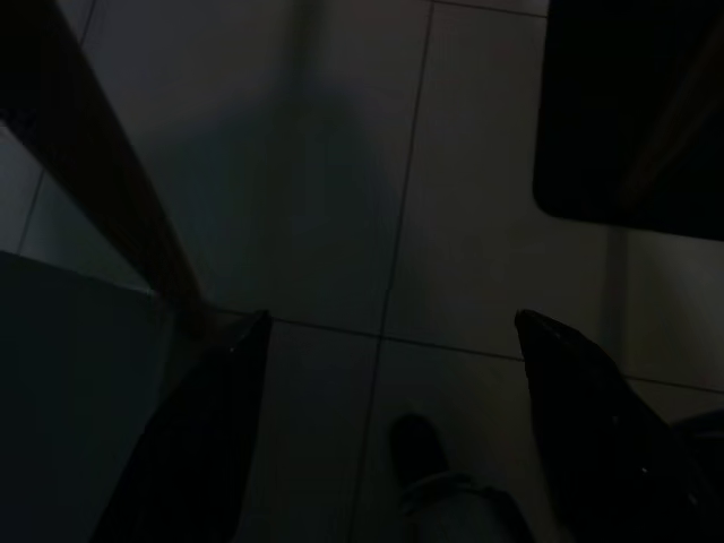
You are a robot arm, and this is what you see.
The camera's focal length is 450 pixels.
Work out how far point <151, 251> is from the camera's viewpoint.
About 385 millimeters.
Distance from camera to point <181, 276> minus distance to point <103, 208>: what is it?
Just about 142 millimeters.
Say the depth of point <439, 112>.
731 millimeters or so.
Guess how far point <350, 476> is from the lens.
622 millimeters from the camera.
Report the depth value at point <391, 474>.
Its depth is about 620 millimeters.
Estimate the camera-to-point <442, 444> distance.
Maybe 625 millimeters.
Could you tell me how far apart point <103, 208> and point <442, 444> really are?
It's about 512 millimeters.
